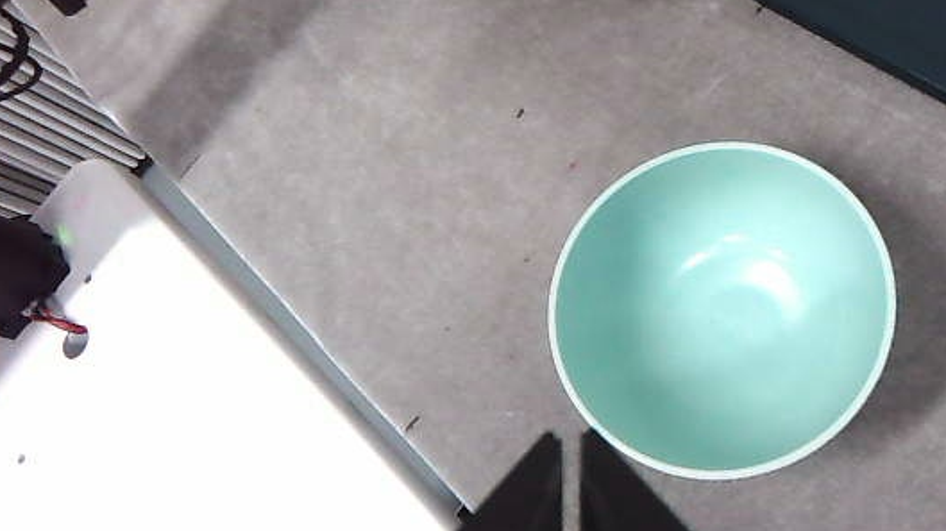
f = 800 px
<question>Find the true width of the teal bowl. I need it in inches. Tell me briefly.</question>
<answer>Probably around 4.5 inches.</answer>
